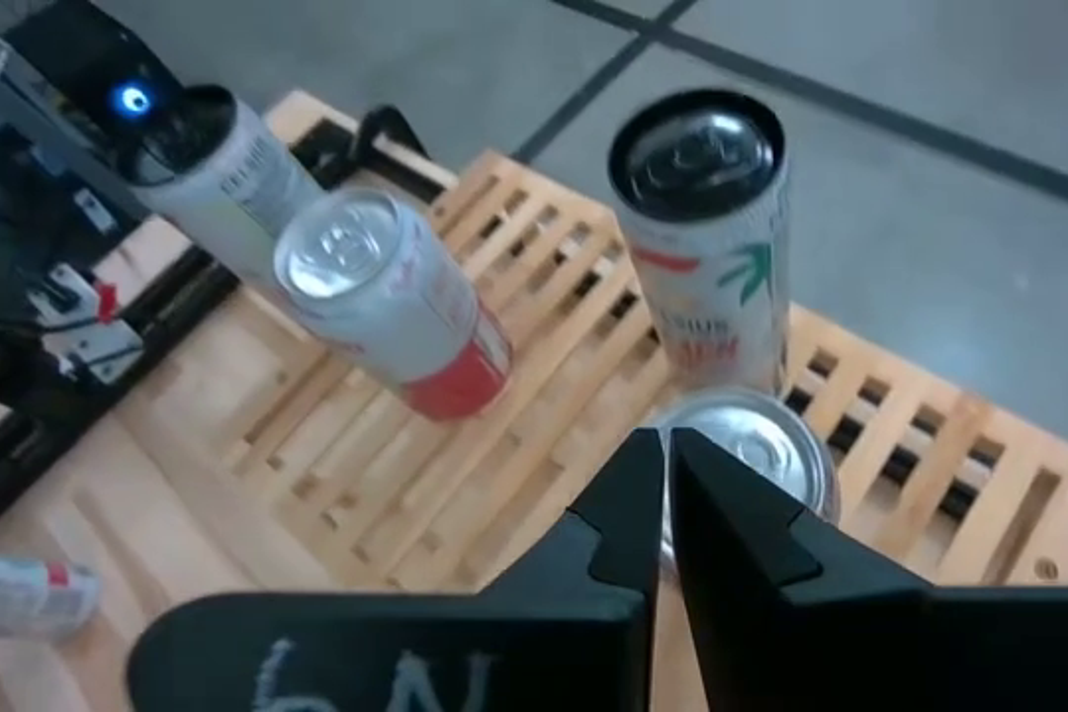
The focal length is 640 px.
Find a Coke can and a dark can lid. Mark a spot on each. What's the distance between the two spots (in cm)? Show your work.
Coke can: pixel (38, 592), depth ≈ 48.2 cm
Dark can lid: pixel (699, 147), depth ≈ 19.6 cm
Offset across the image ≈ 52.3 cm
Depth offset = 48.2 - 19.6 = 28.6 cm
Distance = √(offset across the image² + depth offset²) = √(52.3² + 28.6²) = 59.6 cm
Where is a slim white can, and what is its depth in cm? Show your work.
Position in the image: (232, 198)
Edges: (192, 238), (272, 135)
Size in pixels = √((272 - 192)² + (238 - 135)²) = 130 px
True size ≈ 5.4 cm
Distance from the camera = focal length · true size / size in pixels = 640 · 5.4 / 130 = 26.6 cm
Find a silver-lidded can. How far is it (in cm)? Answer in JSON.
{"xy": [738, 416], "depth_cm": 19.0}
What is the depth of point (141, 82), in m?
1.672
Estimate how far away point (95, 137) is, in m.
1.684
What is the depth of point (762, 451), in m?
0.182
